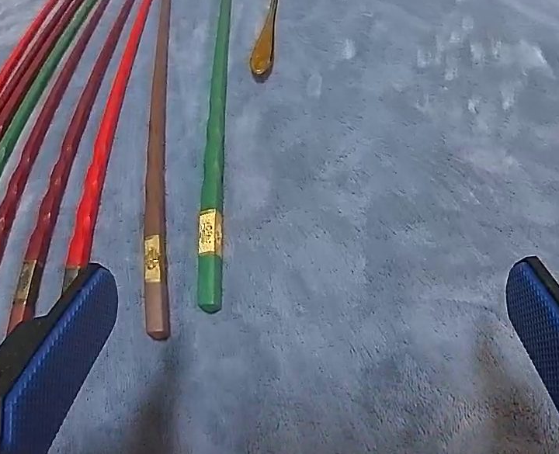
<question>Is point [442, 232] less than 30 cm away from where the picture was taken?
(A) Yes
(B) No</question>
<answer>(A)</answer>
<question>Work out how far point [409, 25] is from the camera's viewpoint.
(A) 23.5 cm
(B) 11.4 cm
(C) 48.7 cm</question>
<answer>(A)</answer>
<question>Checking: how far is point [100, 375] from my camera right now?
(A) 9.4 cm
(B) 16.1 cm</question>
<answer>(B)</answer>
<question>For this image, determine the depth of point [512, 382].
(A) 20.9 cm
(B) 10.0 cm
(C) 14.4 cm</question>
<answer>(C)</answer>
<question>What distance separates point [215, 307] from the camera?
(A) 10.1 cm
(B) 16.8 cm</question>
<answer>(B)</answer>
